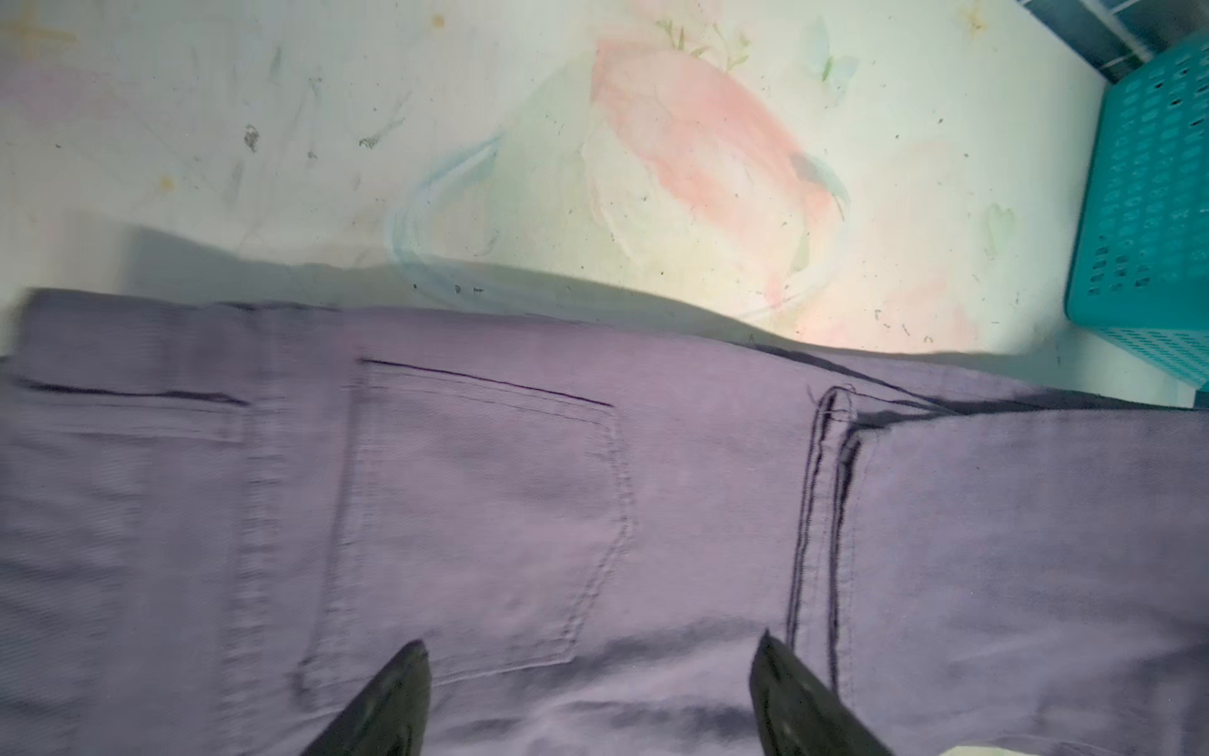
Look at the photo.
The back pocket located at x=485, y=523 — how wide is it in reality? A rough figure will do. About 11 cm.
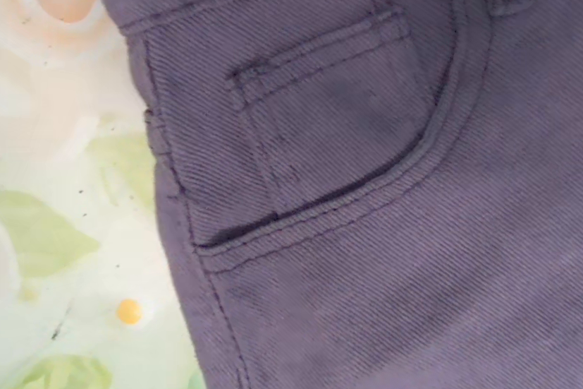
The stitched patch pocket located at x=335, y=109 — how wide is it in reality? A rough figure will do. About 6 cm.
